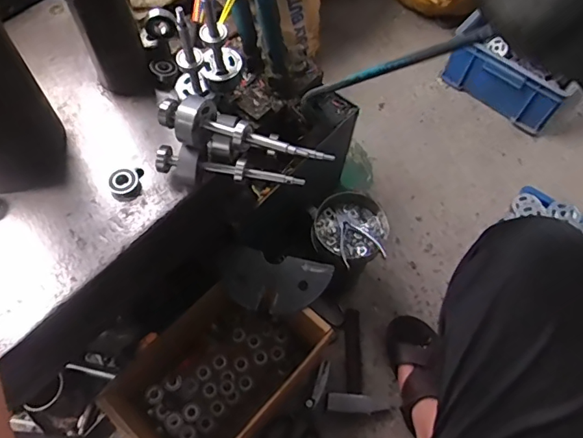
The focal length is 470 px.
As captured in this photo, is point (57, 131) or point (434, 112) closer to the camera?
point (57, 131)

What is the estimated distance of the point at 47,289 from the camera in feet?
1.607

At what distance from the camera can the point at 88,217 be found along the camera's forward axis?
1.735 ft

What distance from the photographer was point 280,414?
0.861 m

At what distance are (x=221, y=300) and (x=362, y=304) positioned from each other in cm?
29.0

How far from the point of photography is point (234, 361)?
871 mm

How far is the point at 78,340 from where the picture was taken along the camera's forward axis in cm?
82.0

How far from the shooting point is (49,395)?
78.6cm

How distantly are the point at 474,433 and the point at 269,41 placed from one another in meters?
0.543

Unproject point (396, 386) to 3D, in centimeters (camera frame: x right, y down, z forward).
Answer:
(20.0, 31.7, 89.1)

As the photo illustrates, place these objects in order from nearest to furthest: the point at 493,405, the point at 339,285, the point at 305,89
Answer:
the point at 493,405 < the point at 305,89 < the point at 339,285

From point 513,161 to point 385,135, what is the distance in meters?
0.333

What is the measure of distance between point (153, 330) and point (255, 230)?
268 mm

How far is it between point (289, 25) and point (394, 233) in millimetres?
550

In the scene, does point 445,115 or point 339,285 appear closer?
point 339,285

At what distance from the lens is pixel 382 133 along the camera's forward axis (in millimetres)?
1166

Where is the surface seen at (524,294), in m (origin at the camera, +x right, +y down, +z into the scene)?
(0.242, 0.078, 0.489)

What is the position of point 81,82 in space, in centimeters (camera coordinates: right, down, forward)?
(-27.3, -17.8, 61.2)

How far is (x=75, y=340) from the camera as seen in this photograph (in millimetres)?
817

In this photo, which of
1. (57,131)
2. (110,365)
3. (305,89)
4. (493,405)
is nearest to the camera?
(493,405)

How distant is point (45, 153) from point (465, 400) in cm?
52.8

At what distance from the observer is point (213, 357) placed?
0.873 metres
